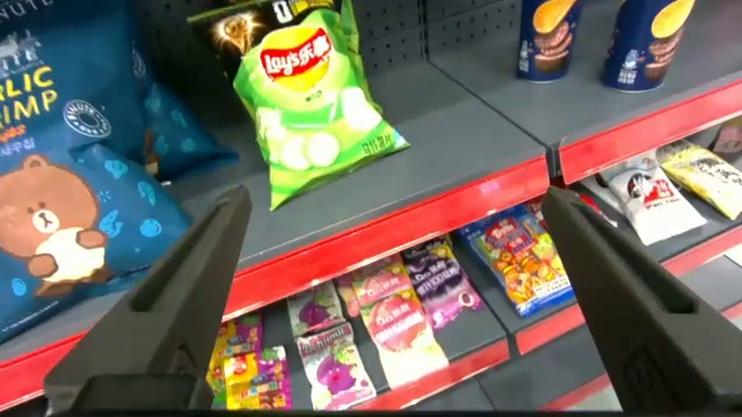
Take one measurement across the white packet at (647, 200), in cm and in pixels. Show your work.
True span ≈ 12.4 cm
Edge pixels: (626, 215), (672, 185)
Span in pixels = √((672 − 626)² + (215 − 185)²) = 55 px
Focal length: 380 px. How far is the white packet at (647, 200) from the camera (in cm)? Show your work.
Distance = focal length × true span / span in pixels = 380 × 12.4 / 55 = 85.7 cm
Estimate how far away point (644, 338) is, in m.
0.078
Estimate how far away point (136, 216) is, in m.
0.335
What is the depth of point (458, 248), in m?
0.848
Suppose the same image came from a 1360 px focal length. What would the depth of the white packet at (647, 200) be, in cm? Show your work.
Distance = focal length × true span / span in pixels = 1360 × 12.4 / 55 = 306.6 cm
